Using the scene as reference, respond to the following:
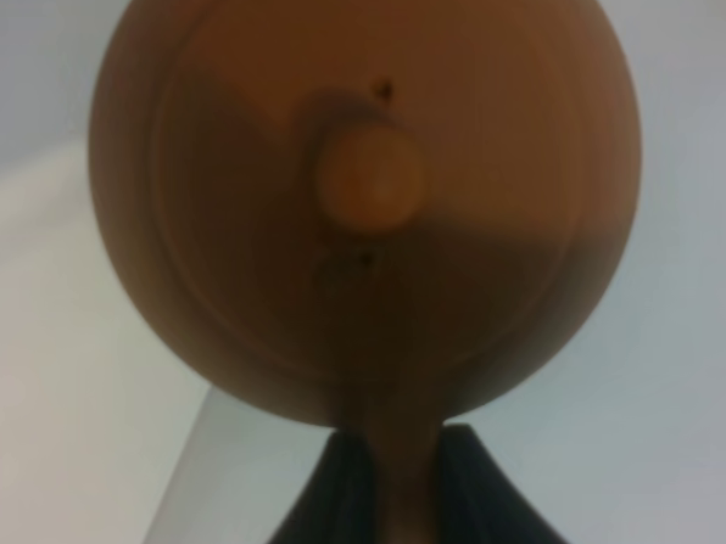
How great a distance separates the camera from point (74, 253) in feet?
0.84

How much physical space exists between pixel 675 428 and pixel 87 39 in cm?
31.9

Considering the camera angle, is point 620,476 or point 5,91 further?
point 620,476

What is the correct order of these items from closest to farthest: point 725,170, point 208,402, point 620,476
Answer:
point 725,170 → point 620,476 → point 208,402

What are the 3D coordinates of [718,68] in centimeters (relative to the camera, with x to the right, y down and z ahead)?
(13.8, -7.9, 29.0)

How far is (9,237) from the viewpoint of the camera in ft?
0.75

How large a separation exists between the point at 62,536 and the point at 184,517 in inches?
4.24

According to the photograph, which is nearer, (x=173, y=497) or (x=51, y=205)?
(x=51, y=205)

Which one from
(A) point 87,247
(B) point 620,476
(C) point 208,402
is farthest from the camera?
(C) point 208,402

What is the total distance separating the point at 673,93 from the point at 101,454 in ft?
1.02

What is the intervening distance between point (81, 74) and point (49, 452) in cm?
19.0

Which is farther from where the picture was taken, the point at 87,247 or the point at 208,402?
the point at 208,402

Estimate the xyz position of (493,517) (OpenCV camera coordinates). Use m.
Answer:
(0.015, 0.029, 0.087)

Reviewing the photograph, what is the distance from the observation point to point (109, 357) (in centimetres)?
32.0

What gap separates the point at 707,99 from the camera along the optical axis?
0.29 metres

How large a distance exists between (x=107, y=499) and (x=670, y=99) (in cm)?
34.9

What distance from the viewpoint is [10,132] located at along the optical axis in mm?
204

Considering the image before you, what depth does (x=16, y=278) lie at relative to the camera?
241 millimetres

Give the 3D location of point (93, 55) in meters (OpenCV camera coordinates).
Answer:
(-0.075, -0.061, 0.210)

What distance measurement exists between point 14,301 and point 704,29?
269 mm

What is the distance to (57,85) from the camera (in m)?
0.21

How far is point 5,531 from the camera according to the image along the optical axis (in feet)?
1.13

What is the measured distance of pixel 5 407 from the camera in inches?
11.11
